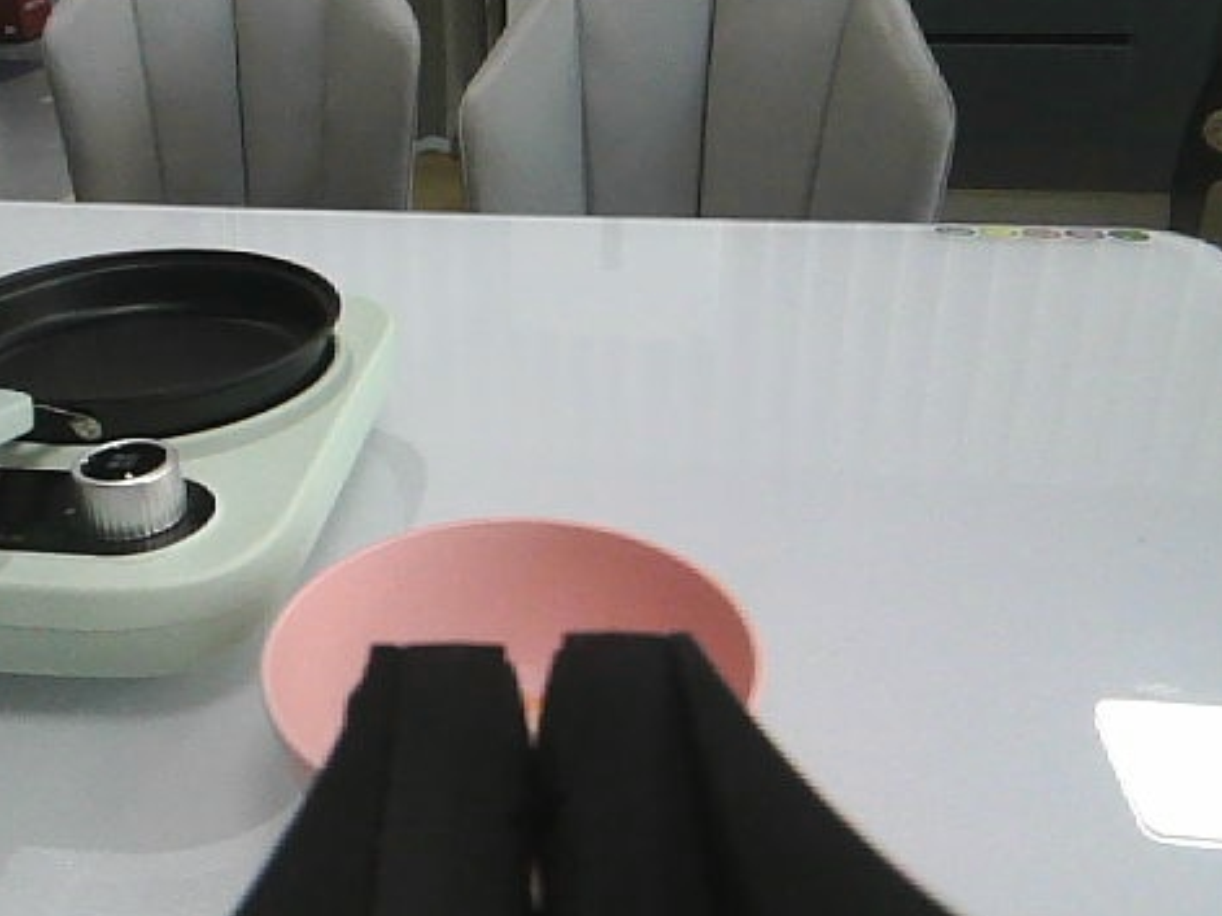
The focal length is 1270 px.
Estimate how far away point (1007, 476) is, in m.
0.547
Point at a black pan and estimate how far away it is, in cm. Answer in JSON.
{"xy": [162, 341], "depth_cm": 54.6}
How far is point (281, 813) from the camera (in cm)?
36.6
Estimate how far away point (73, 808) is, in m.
0.370
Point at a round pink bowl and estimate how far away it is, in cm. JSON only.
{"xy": [520, 585], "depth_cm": 39.0}
